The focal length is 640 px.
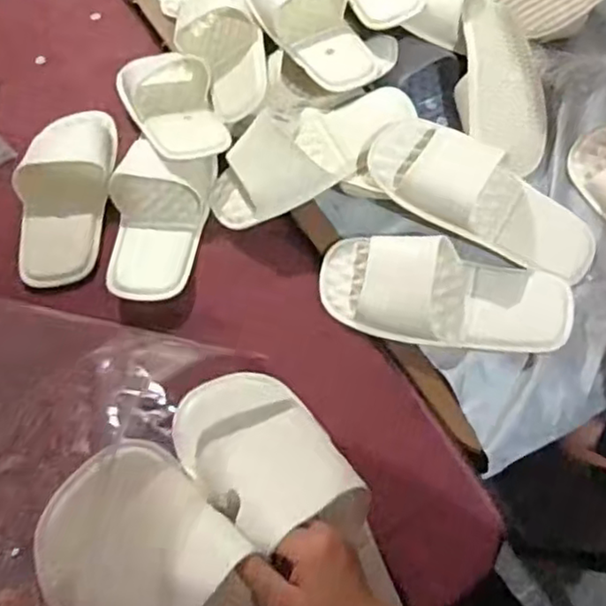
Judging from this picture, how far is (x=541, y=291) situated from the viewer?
594 millimetres

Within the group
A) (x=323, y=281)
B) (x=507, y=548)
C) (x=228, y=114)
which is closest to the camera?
(x=323, y=281)

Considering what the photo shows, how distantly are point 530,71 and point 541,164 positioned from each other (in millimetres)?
109

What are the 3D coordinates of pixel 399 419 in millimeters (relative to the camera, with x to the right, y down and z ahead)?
(94, 104, 595)

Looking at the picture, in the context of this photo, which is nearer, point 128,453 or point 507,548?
point 128,453

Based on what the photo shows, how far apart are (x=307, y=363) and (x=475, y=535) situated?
0.21 metres

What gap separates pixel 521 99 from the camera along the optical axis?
656 millimetres

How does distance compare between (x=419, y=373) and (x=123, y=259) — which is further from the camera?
(x=123, y=259)

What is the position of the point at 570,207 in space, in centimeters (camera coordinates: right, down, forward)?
(29.1, -10.3, 64.5)

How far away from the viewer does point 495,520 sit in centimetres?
53.9

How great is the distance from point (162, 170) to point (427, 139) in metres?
0.29

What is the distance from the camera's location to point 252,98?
714 millimetres

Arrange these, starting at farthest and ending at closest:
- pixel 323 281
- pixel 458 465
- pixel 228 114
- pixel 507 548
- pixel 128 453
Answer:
pixel 507 548
pixel 228 114
pixel 323 281
pixel 458 465
pixel 128 453

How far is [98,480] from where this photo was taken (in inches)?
19.50

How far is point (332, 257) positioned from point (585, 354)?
267mm

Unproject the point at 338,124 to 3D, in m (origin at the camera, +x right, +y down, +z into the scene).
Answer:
(0.042, -0.196, 0.680)

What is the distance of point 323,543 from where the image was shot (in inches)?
17.26

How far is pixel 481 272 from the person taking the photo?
0.62 m

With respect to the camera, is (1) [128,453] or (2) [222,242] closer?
(1) [128,453]

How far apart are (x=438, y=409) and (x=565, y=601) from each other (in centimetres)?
63.9

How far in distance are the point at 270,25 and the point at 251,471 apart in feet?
1.60

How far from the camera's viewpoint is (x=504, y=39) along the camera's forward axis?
2.189 feet

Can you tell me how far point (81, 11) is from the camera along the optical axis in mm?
890
